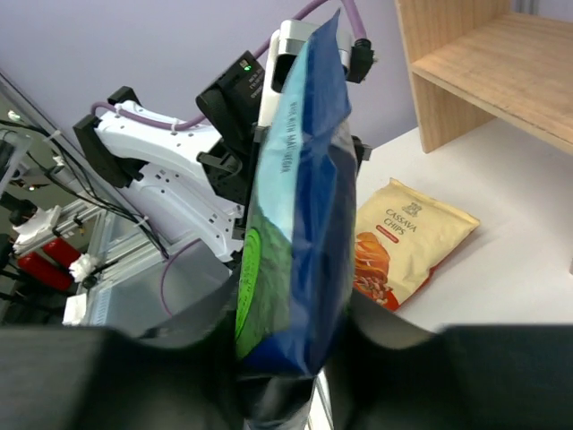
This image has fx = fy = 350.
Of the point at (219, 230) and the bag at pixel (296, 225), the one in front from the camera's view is the bag at pixel (296, 225).
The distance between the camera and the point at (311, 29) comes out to 20 cm.
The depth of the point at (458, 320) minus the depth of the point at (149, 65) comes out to -16 cm.
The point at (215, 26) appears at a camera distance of 66 cm.
